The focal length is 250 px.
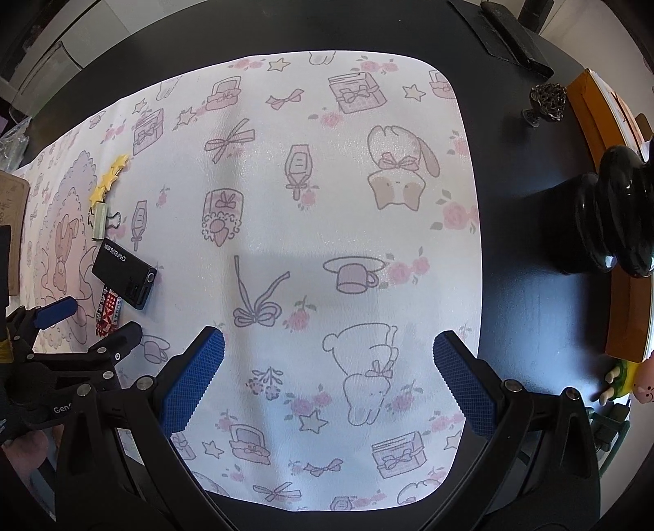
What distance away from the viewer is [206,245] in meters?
0.15

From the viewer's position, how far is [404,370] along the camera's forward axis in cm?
14.3

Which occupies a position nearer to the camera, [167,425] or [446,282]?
[167,425]

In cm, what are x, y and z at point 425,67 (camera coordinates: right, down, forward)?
(8.6, -16.8, 16.1)

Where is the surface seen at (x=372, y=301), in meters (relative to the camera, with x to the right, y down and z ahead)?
(0.027, 0.025, 0.147)

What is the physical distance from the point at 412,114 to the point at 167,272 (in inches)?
8.29

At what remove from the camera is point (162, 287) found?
0.15m

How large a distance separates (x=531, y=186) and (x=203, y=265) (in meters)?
0.26

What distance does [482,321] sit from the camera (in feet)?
0.47

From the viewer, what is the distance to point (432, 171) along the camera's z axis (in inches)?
6.01

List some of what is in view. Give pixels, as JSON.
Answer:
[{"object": "wrapper", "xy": [108, 313]}, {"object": "clip", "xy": [100, 215]}, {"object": "black vase", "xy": [613, 217]}, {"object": "orange-brown box", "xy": [594, 126]}, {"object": "figurine", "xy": [636, 380]}, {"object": "small metal ornament", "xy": [546, 100]}]

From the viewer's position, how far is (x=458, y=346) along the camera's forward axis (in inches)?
3.61

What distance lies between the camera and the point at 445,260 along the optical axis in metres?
0.15

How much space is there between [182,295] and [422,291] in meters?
0.16

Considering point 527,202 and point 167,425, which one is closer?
point 167,425

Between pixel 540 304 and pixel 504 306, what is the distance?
4.2 cm

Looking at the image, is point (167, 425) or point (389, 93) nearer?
point (167, 425)

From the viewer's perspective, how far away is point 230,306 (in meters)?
0.15
